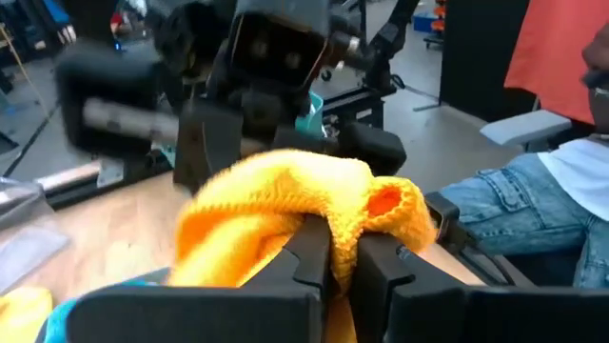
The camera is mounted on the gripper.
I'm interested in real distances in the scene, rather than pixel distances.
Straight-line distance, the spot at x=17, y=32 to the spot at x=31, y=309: 5.390 m.
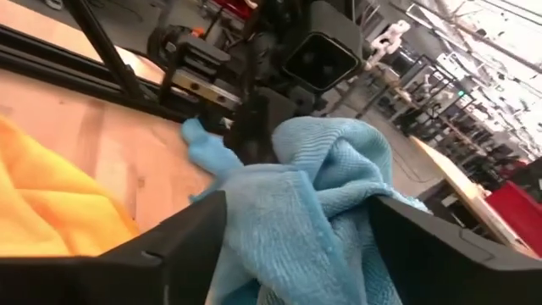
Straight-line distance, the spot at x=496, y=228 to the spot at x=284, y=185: 1.767 m.
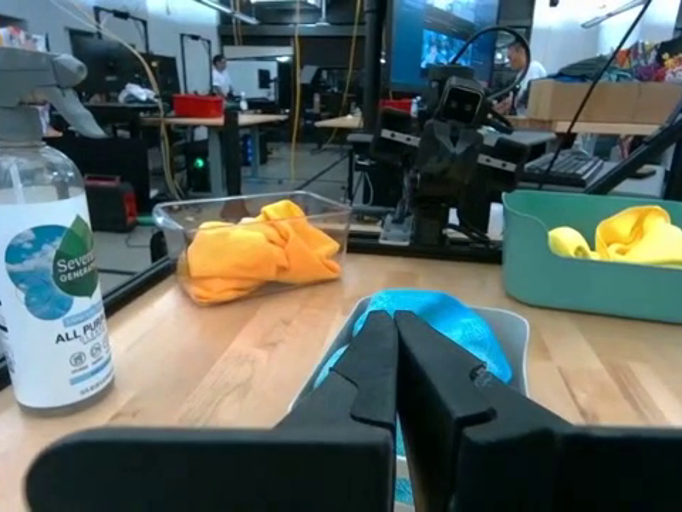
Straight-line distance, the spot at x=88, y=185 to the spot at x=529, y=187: 3.584 m.
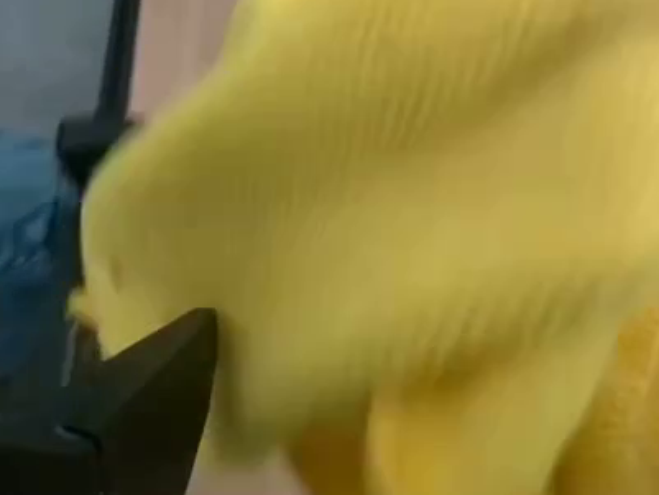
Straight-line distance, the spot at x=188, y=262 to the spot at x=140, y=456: 0.044 m.
